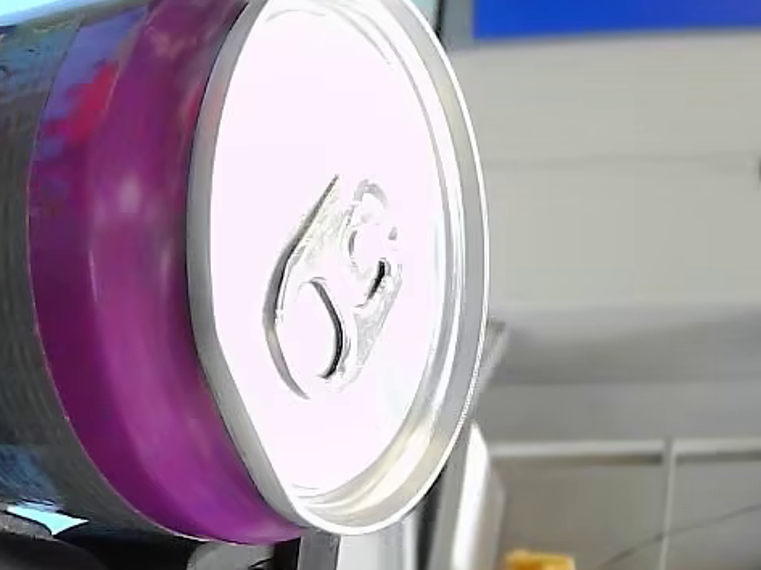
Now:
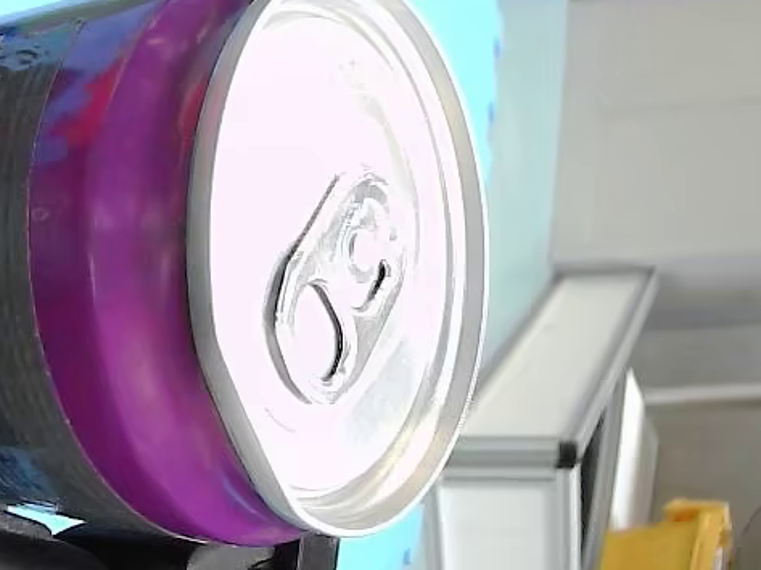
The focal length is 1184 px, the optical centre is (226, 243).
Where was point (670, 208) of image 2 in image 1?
[523, 266]
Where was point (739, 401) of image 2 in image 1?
[588, 458]
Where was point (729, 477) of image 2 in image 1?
[577, 532]
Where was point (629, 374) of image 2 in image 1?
[474, 428]
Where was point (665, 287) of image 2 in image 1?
[516, 342]
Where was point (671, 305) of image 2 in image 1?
[522, 360]
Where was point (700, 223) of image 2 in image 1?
[554, 281]
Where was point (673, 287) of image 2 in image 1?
[525, 342]
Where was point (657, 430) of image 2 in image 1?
[504, 483]
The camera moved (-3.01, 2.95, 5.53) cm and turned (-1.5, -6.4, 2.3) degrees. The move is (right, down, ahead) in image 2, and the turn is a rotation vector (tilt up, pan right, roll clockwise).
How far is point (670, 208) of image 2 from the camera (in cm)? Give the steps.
In image 1: (523, 266)
Lens distortion: too large to triangulate
Depth by eye ≈ 214.8 cm
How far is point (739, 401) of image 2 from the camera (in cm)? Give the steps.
In image 1: (588, 458)
Lens distortion: too large to triangulate
Depth by eye ≈ 200.9 cm
